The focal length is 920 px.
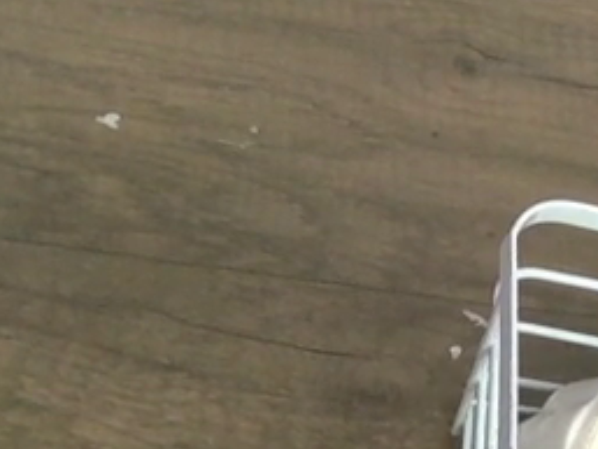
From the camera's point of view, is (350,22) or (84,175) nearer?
(84,175)

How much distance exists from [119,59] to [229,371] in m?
0.161

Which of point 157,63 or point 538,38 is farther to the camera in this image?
point 538,38

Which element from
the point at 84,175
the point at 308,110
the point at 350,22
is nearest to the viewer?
the point at 84,175

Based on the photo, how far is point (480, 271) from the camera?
40.1 centimetres

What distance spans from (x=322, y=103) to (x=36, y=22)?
136 millimetres

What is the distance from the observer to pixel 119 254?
0.379 m

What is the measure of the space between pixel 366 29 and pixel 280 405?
20.8 cm

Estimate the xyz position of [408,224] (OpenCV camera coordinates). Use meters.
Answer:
(0.049, 0.000, 0.408)

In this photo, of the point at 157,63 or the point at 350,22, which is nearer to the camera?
the point at 157,63

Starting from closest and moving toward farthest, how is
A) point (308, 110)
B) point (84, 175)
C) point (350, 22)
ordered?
point (84, 175) → point (308, 110) → point (350, 22)

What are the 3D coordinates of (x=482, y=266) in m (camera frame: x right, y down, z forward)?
(0.082, 0.019, 0.403)

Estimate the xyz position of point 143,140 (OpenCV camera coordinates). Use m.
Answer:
(-0.067, -0.036, 0.410)

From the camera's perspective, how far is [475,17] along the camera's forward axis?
1.590 ft

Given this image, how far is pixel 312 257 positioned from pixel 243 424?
0.081m

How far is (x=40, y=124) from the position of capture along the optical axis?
407 mm

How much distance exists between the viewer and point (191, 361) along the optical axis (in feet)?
1.177

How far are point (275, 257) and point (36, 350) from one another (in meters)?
0.103

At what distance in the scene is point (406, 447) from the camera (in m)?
0.352

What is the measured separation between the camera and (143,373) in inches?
13.89

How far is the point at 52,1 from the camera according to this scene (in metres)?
0.444

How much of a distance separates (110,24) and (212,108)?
65 millimetres

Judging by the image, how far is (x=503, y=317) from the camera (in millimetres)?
256
